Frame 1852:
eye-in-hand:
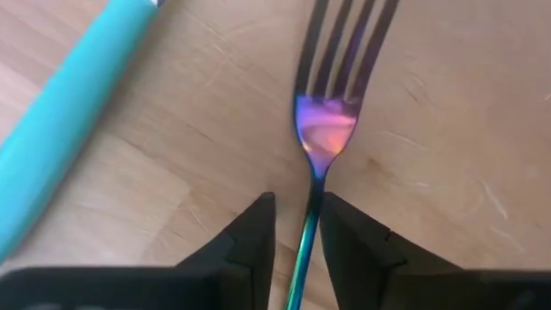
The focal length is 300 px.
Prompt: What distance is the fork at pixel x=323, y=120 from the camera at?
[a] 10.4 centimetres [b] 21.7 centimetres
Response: [a]

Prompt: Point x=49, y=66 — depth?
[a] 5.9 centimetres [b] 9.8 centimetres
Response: [b]

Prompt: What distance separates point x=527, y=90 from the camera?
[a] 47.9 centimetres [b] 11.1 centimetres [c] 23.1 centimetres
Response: [b]

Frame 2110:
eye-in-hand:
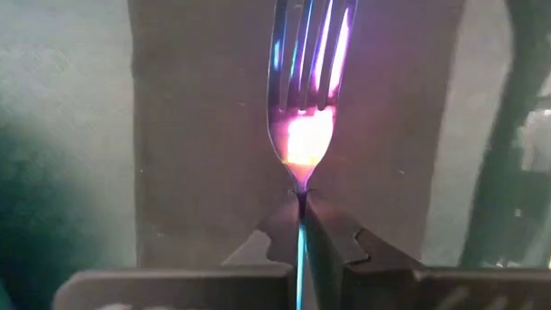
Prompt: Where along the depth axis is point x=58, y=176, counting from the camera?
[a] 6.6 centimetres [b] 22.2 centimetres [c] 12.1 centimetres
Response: [c]

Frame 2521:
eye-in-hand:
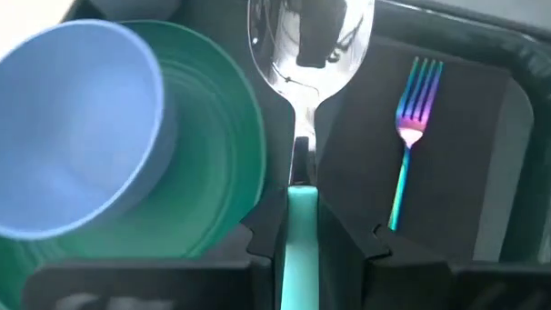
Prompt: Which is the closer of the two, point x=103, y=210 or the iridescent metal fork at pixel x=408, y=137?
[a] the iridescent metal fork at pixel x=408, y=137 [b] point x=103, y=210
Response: [b]

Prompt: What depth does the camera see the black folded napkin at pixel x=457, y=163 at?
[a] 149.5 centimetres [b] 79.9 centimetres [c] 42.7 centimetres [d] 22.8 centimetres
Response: [d]

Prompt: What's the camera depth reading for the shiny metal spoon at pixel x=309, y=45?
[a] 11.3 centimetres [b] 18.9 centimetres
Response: [a]

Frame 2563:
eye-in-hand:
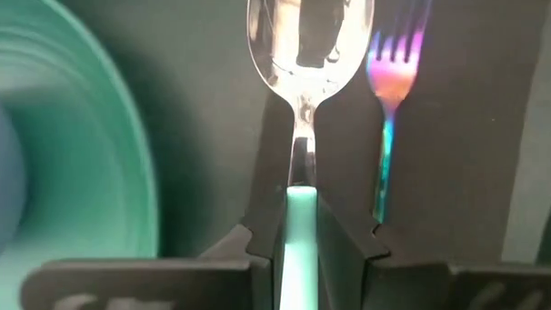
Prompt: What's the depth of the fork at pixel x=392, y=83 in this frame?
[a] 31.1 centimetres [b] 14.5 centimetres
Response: [b]

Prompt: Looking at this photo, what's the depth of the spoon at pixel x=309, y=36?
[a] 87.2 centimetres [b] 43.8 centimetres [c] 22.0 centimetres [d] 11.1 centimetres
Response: [d]

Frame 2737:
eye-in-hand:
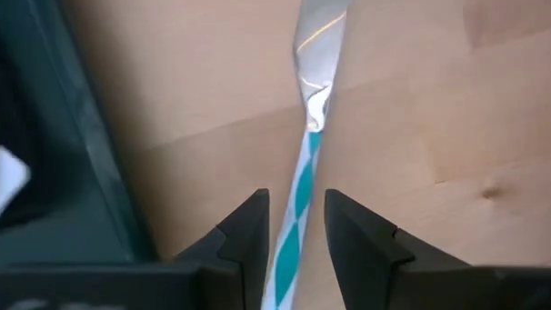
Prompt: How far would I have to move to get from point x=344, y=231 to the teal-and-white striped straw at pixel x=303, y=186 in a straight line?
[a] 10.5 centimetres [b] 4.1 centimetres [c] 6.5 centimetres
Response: [b]

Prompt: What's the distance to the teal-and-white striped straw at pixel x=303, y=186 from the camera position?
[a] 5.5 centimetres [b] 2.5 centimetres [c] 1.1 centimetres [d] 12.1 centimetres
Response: [d]

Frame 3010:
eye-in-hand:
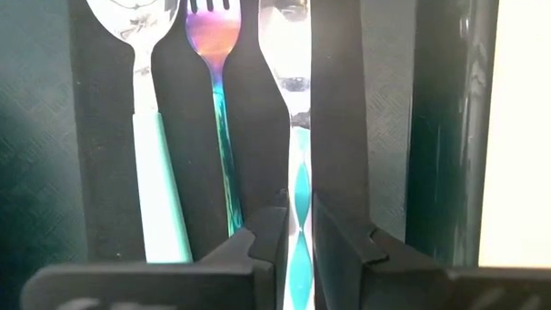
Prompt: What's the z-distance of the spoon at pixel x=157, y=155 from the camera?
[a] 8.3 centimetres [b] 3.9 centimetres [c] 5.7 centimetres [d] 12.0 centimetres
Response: [d]

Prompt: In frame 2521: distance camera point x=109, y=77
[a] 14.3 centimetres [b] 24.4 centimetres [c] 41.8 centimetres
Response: [b]

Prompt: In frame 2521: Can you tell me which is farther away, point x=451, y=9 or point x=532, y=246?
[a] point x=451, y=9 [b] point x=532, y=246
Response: [a]

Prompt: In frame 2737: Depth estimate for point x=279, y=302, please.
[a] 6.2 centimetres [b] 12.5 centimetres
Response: [b]

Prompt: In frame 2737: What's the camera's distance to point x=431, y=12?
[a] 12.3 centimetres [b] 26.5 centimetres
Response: [a]

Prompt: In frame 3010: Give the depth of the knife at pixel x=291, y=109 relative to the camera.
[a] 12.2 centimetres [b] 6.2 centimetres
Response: [a]

